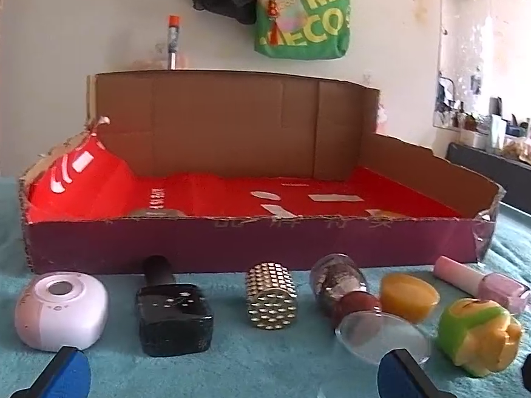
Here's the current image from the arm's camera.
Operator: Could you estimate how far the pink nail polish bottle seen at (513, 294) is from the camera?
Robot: 19.2 cm.
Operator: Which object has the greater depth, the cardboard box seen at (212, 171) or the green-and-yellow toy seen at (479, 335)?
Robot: The cardboard box.
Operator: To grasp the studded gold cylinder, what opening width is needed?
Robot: 2.5 cm.
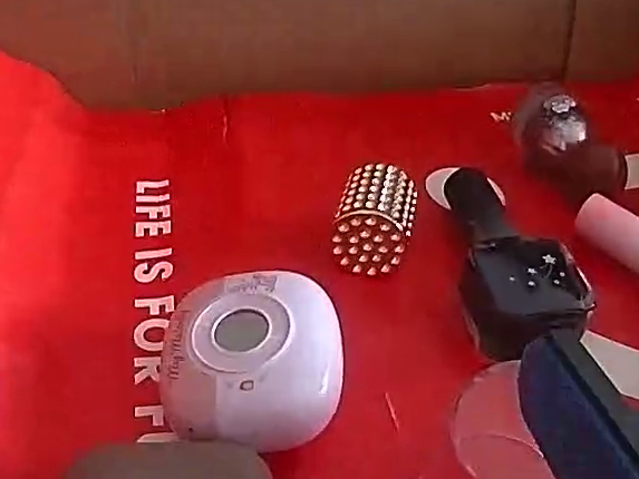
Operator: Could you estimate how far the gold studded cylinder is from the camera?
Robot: 20.9 cm.
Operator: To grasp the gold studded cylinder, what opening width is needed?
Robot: 2.4 cm.
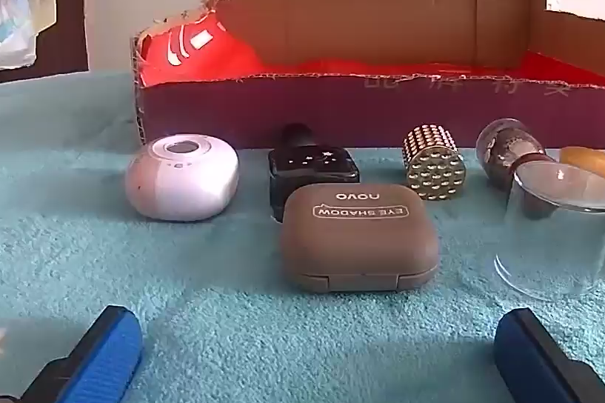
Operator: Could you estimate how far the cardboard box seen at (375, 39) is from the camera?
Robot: 46.7 cm.
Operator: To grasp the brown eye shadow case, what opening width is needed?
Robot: 4.6 cm.
